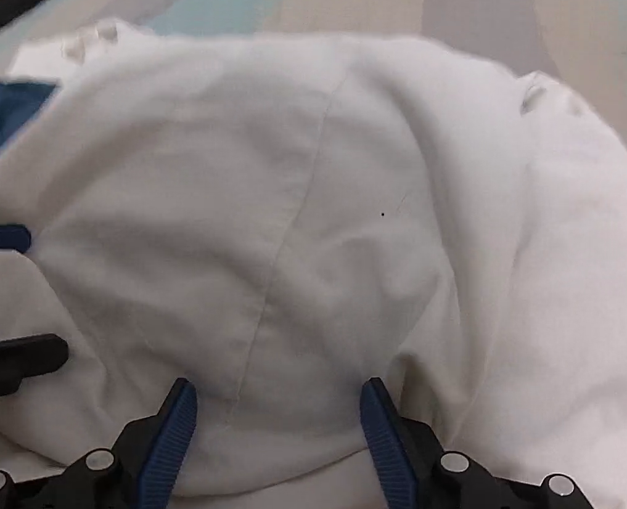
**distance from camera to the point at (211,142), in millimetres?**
162 millimetres

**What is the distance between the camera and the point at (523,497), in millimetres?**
68 millimetres

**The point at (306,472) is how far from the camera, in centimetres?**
12.2 centimetres

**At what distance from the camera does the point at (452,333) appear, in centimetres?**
12.0 centimetres

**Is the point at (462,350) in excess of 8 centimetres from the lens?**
Yes

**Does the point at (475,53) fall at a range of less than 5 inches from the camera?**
No

